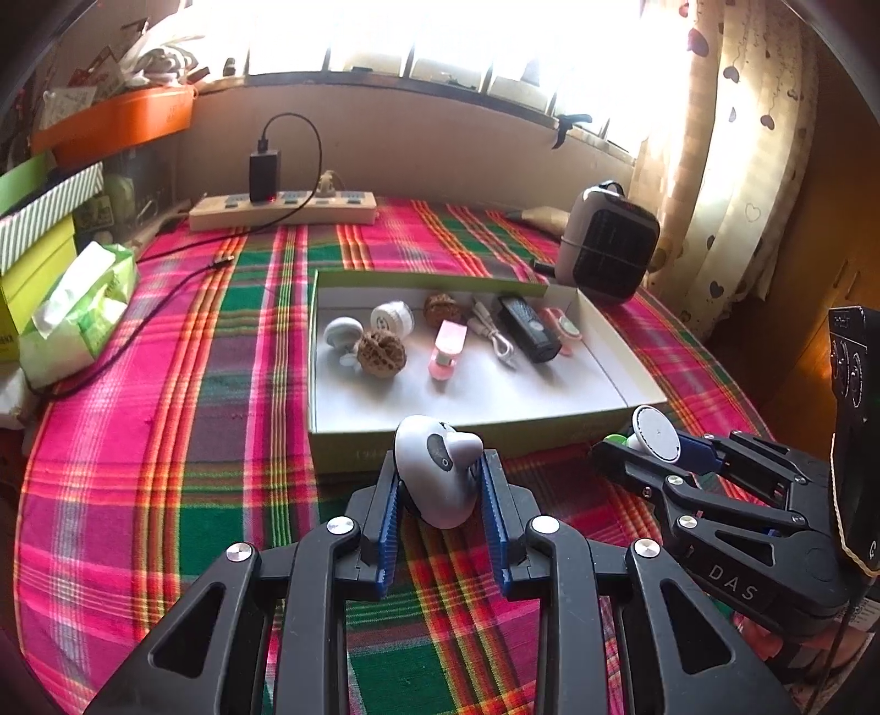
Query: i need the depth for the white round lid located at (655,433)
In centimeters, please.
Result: 13.7 cm.
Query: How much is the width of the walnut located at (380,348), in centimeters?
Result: 2.9 cm.
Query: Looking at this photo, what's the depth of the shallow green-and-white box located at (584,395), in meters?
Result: 0.249 m.
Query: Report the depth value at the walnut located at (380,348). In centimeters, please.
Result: 19.9 cm.
